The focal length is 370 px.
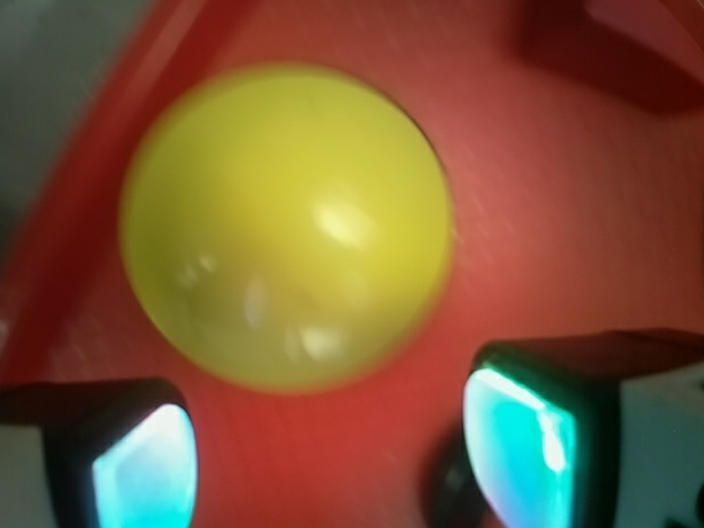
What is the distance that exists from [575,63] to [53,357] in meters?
0.18

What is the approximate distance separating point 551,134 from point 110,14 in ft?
0.45

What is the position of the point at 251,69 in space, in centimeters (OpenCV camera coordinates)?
(-2.8, -5.5, 10.1)

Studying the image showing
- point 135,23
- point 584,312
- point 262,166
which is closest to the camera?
point 262,166

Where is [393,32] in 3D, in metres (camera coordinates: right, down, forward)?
(0.012, -0.067, 0.105)

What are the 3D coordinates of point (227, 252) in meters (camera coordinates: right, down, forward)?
(-0.025, -0.002, 0.073)

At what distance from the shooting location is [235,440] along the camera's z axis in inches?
4.48

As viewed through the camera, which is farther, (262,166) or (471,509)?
(471,509)

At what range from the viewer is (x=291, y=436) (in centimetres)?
11.6

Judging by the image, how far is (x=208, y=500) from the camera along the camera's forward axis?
0.12 m

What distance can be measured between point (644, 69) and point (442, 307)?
8.8 cm

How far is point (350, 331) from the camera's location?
7.8 cm

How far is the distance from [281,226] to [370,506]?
0.10 meters

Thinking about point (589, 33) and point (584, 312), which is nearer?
point (589, 33)

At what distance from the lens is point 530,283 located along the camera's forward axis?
4.69 inches

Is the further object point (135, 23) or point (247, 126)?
point (135, 23)

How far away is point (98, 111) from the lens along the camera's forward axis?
0.277 feet

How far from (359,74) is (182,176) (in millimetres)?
61

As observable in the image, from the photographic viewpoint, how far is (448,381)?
4.72 inches

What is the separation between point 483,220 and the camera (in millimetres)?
115

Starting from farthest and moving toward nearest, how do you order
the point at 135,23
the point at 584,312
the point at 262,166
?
the point at 584,312 > the point at 135,23 > the point at 262,166

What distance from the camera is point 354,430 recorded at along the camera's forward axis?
118 mm

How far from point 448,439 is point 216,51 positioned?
13.8 cm
